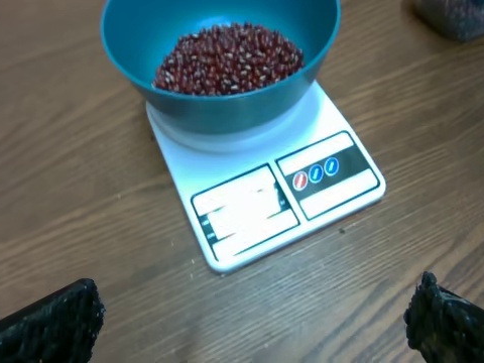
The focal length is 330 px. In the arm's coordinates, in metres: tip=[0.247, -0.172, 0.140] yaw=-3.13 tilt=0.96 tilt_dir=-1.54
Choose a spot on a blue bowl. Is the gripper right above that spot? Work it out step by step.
Blue bowl: at (231, 112)
Spot straight below the gripper: (262, 335)
Offset right in the image ≈ -0.020 m
Offset up in the image ≈ 0.122 m
Image right, in the arm's axes = (cos(yaw), sin(yaw)) = (cos(-3.13), sin(-3.13)) = (-1.000, -0.012)
Image up, in the arm's axes = (-sin(yaw), cos(yaw)) = (0.012, -1.000)
Move = offset right × image right + offset up × image up = -0.020 × (-1.000, -0.012) + 0.122 × (0.012, -1.000) = (0.021, -0.122) m
New position = tip + move = (0.247, -0.172) + (0.021, -0.122) = (0.268, -0.294) m
Distance to move = √(0.021² + (-0.122)²) = 0.124 m
Lined up (within 0.02 m)? 0.124 ≥ 0.02, so no
